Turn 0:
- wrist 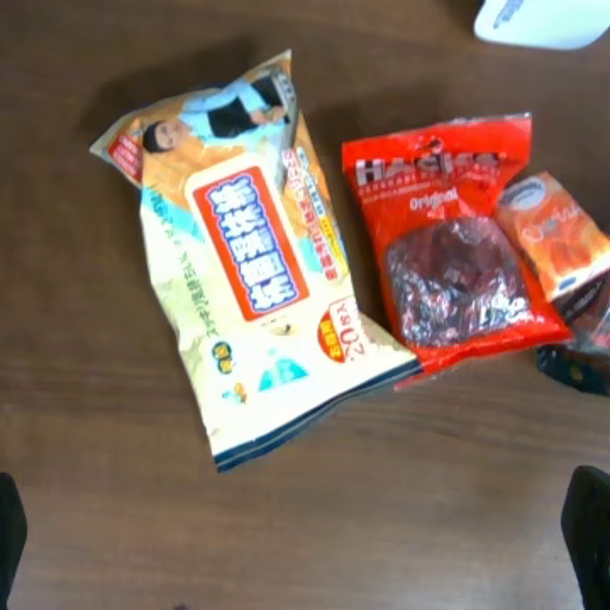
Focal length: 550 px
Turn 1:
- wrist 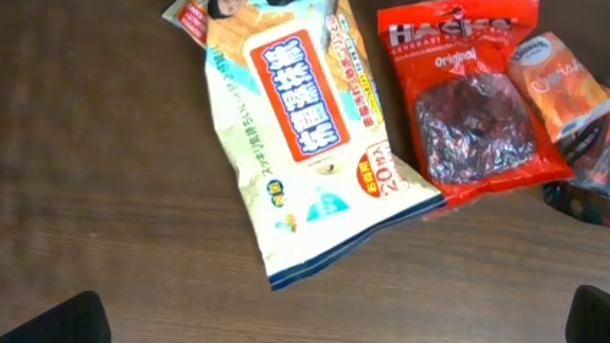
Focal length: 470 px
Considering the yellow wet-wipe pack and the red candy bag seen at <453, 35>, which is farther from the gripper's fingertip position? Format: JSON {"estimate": "red candy bag"}
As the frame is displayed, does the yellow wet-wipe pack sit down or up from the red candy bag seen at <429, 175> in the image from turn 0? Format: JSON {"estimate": "down"}
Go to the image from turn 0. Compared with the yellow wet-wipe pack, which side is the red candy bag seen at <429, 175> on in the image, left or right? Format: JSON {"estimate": "right"}
